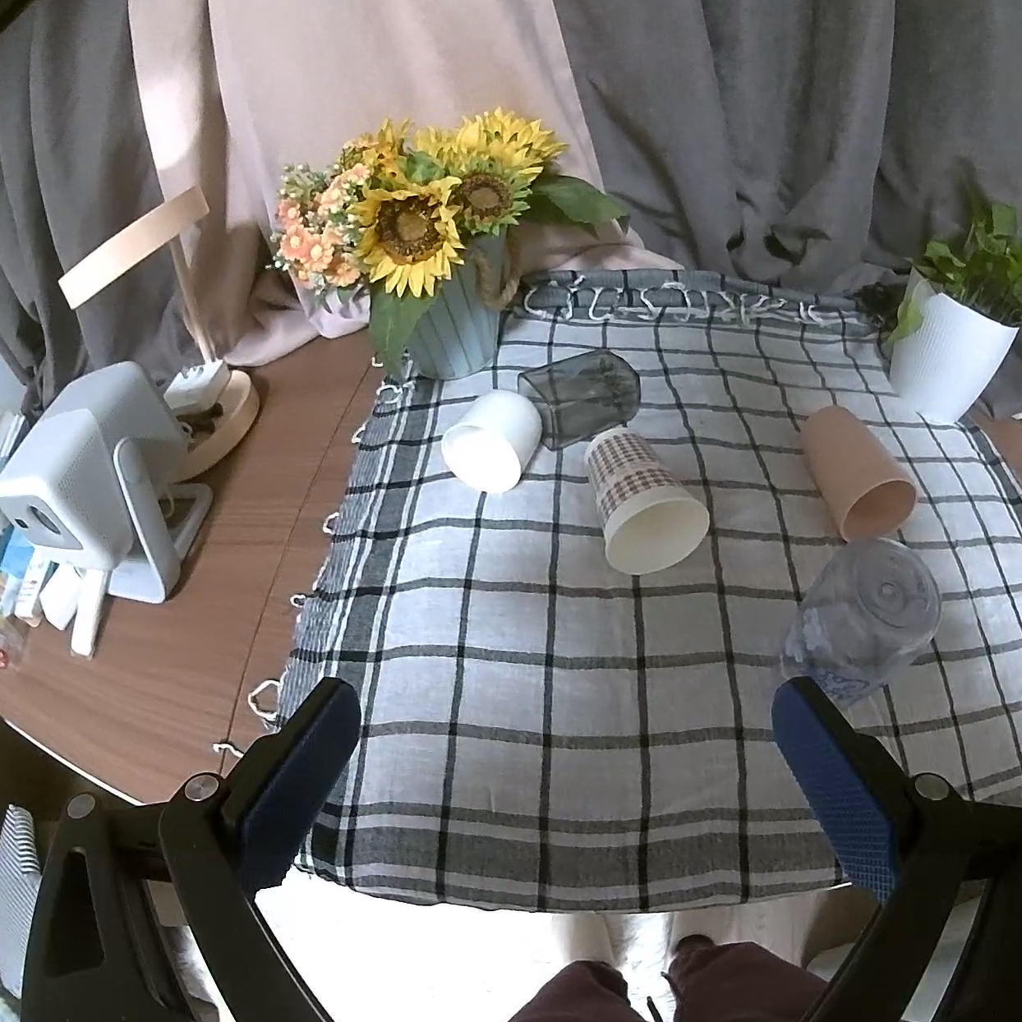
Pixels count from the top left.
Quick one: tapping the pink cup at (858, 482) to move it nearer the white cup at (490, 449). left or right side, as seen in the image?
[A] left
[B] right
B
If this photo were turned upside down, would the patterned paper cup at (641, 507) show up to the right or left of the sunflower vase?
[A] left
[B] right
A
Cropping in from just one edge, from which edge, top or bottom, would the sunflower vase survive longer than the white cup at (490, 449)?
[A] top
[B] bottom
B
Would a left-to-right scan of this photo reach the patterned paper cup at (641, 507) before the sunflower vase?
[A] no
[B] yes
A
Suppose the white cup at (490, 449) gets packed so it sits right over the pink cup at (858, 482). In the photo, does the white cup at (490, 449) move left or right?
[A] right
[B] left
A
